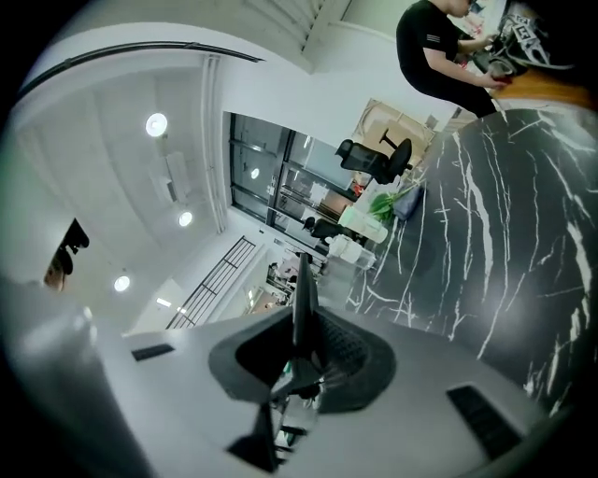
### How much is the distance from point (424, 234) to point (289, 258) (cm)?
496 cm

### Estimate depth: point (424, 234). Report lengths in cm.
31 cm

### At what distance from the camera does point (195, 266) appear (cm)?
436 cm

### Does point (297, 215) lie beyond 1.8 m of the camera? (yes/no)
Yes

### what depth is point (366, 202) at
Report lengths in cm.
265 cm

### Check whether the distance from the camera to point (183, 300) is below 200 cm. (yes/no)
No

